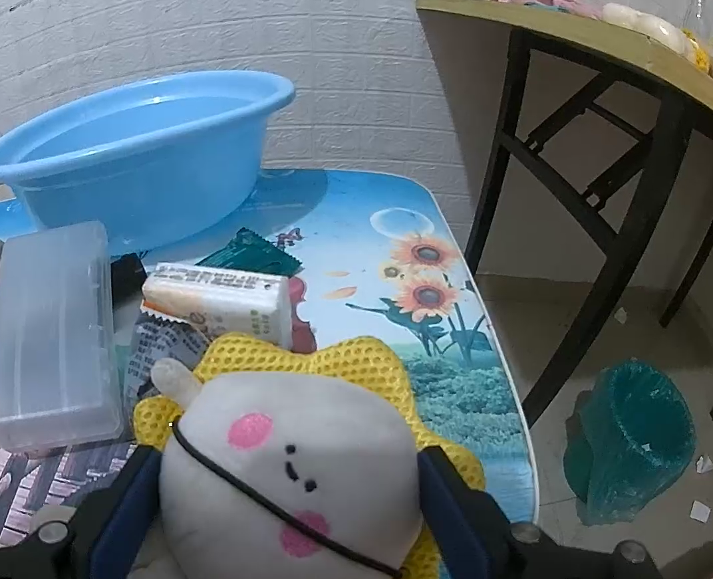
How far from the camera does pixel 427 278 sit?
25.9cm

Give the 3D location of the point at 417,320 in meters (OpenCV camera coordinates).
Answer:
(0.034, 0.017, 0.227)

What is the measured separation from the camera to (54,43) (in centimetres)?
53.9

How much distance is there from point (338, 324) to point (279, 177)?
202mm

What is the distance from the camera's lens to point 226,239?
0.907 ft

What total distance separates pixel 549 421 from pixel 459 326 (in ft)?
2.52

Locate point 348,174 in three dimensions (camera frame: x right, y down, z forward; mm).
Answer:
(-6, -110, 381)

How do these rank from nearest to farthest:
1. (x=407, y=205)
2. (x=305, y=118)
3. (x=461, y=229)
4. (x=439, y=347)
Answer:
(x=439, y=347) < (x=407, y=205) < (x=305, y=118) < (x=461, y=229)

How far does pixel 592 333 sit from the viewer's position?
0.49 metres

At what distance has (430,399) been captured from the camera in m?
0.18

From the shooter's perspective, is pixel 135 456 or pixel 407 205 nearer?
pixel 135 456

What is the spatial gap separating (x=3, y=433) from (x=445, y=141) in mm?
870

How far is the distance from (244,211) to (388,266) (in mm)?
126

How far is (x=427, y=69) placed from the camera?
71.6 centimetres

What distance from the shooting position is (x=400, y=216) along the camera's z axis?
32.1cm

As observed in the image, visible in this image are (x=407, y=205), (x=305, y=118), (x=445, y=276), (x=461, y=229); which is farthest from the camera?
(x=461, y=229)

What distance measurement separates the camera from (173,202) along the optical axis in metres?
0.23

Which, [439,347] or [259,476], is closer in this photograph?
[259,476]

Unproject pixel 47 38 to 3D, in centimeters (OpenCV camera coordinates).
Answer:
(-57.4, -54.1, 52.6)

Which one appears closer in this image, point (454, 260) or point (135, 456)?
point (135, 456)

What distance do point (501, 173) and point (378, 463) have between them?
2.497 feet

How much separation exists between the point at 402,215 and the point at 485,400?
0.18 metres

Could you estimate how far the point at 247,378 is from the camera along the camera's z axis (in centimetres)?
10.9
